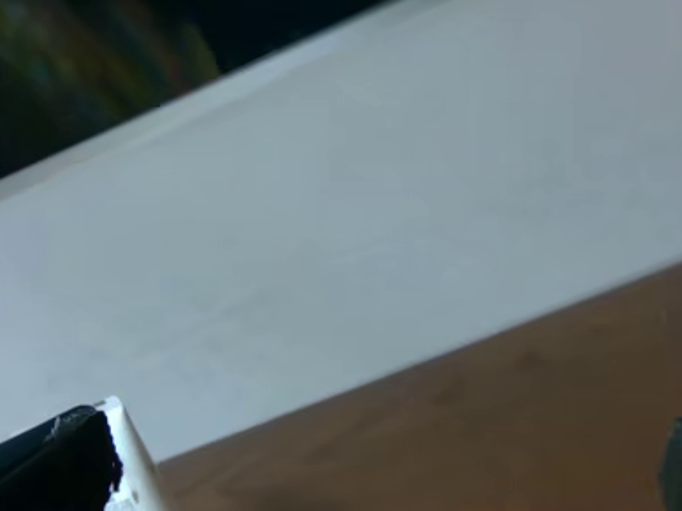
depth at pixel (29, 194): 0.636 metres
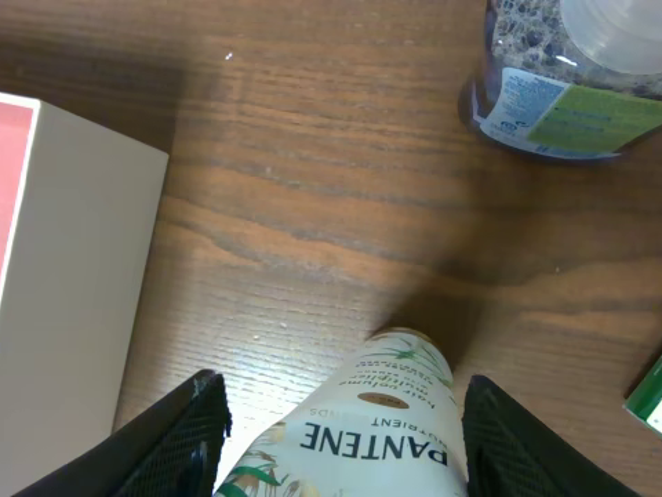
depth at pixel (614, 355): 0.214 metres
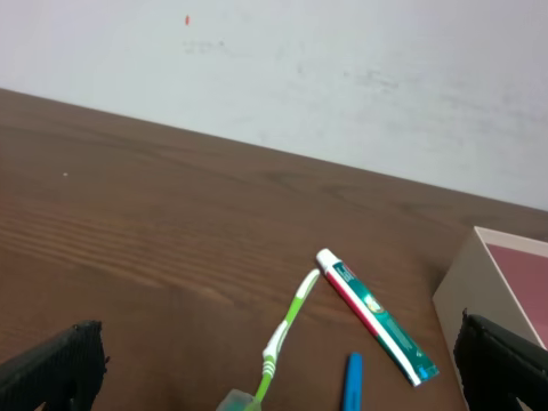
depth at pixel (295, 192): 0.510 metres
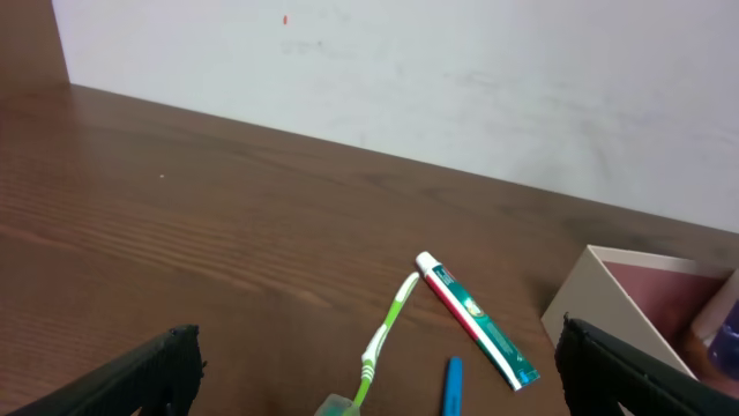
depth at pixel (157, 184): 0.425 metres
